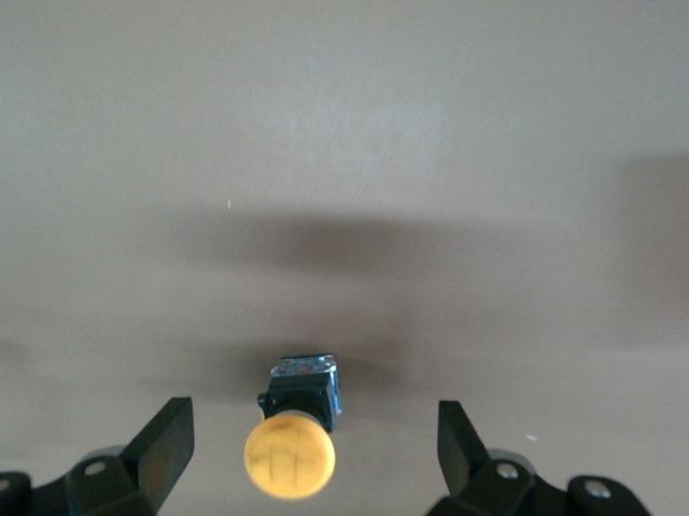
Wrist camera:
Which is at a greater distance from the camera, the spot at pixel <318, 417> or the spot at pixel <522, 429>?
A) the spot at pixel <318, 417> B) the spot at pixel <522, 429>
B)
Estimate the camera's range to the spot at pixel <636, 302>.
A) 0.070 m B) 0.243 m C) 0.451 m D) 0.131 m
B)
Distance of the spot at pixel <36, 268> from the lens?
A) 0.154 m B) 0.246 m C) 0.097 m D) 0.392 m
B)
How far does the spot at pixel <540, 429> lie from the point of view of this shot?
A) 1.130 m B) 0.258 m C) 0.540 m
B)
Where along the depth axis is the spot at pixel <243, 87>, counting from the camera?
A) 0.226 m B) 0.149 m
A)
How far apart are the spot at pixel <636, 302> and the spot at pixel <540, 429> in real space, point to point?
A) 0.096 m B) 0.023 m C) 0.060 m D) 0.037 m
A)
